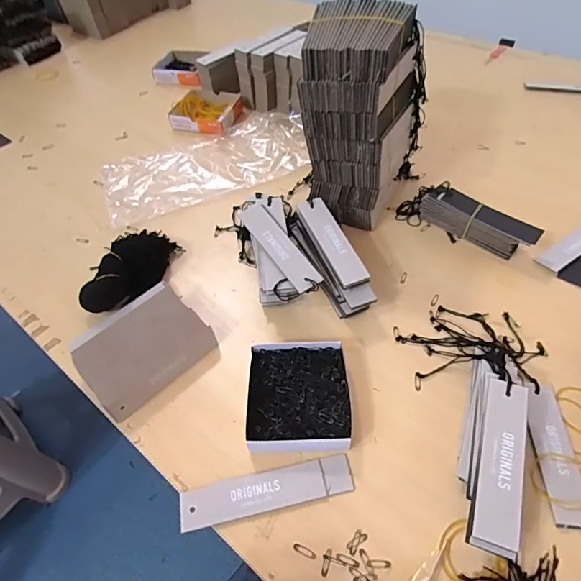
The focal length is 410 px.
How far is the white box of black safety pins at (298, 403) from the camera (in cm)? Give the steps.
Endpoints: (298, 342), (298, 452)
Actual size ≈ 10.9 cm
Size in pixels = 452 - 342 = 110 px
Distance = focal length · actual size / size in pixels = 410 · 10.9 / 110 = 40.6 cm
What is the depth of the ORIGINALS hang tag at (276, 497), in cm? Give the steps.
Endpoints: (180, 512), (350, 469)
Actual size ≈ 15.5 cm
Size in pixels = √((350 - 180)² + (512 - 469)²) = 175 px
Distance = focal length · actual size / size in pixels = 410 · 15.5 / 175 = 36.3 cm
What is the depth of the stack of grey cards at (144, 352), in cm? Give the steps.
Endpoints: (90, 389), (192, 308)
Actual size ≈ 14.1 cm
Size in pixels = √((192 - 90)² + (389 - 308)²) = 130 px
Distance = focal length · actual size / size in pixels = 410 · 14.1 / 130 = 44.5 cm
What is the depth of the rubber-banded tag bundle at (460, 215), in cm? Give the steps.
Endpoints: (416, 195), (535, 244)
Actual size ≈ 17.0 cm
Size in pixels = √((535 - 416)² + (244 - 195)²) = 129 px
Distance = focal length · actual size / size in pixels = 410 · 17.0 / 129 = 54.0 cm
